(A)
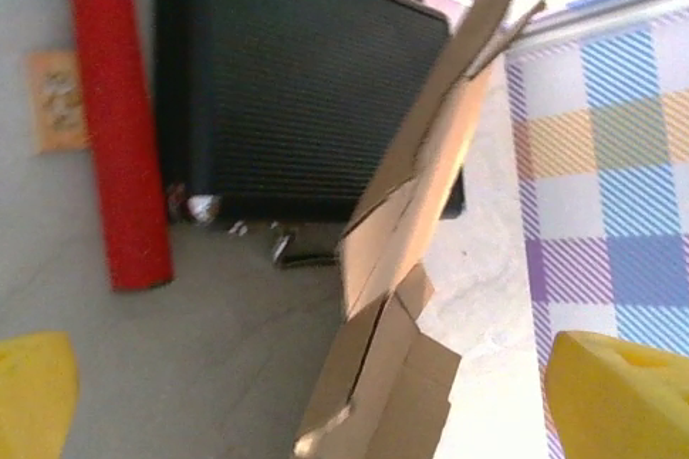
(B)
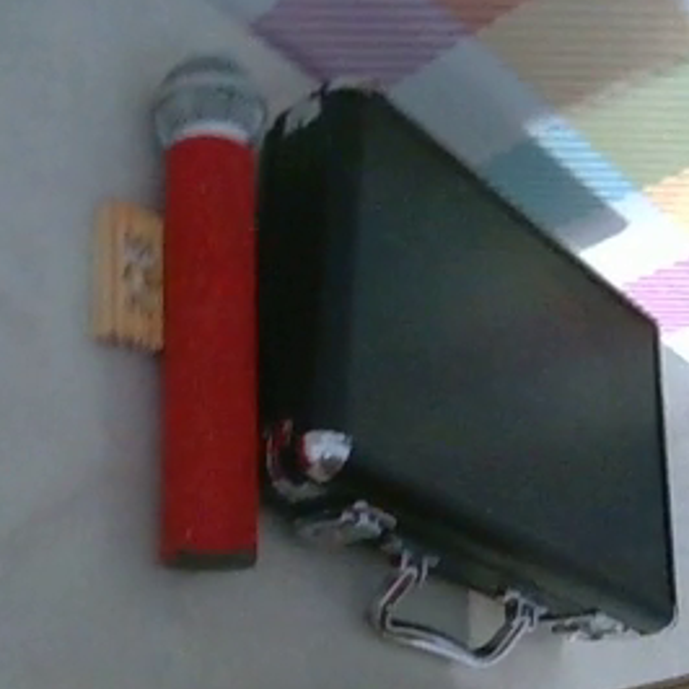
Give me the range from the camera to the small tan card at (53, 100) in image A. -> 33.2 cm
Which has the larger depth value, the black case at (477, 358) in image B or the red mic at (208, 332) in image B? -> the black case
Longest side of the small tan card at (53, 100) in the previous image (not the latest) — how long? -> 6.1 cm
